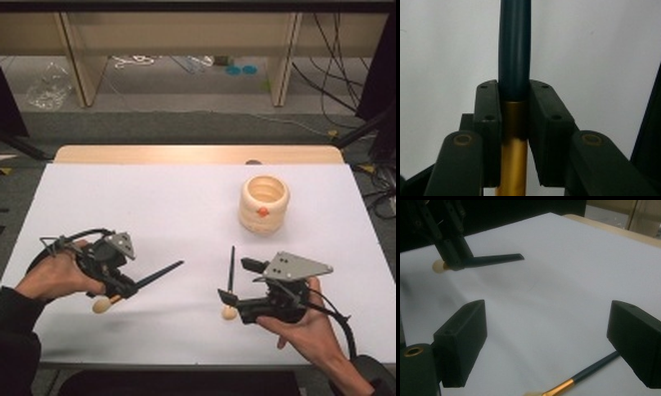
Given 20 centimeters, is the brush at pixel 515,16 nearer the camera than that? yep
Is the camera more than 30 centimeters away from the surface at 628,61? nope
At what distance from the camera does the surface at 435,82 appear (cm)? 16.1 centimeters
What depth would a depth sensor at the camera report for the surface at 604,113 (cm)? 18.9 centimeters
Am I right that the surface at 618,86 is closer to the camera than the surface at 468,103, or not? nope
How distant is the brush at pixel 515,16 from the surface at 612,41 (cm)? 13.3 centimeters
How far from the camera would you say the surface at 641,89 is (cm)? 19.8 centimeters
